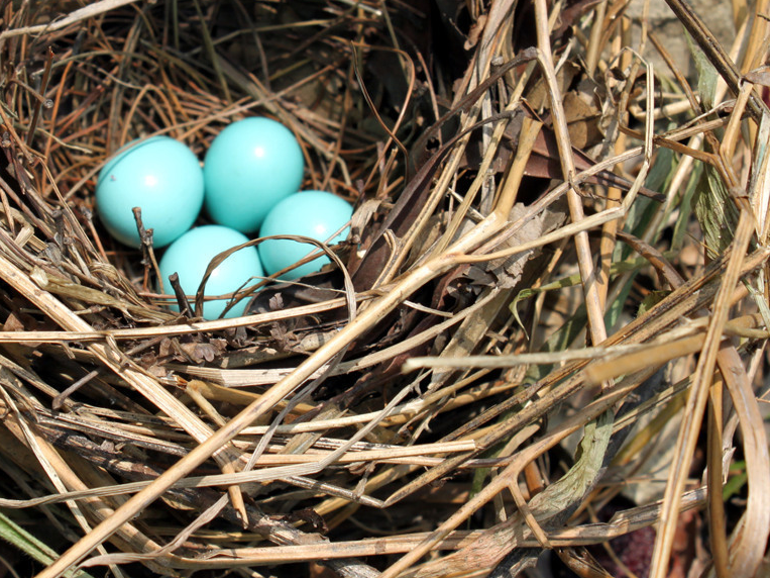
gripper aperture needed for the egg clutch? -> 4.4 centimetres.
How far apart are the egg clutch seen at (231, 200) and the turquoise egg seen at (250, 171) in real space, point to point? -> 0.7 centimetres.
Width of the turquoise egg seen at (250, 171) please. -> 1.7 centimetres.
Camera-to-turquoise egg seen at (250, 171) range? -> 17.4 centimetres.
